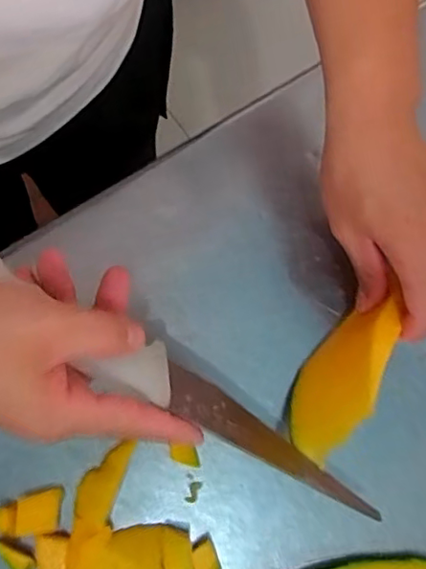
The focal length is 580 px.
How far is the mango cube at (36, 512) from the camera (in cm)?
32.7
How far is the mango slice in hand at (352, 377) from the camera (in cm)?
32.2
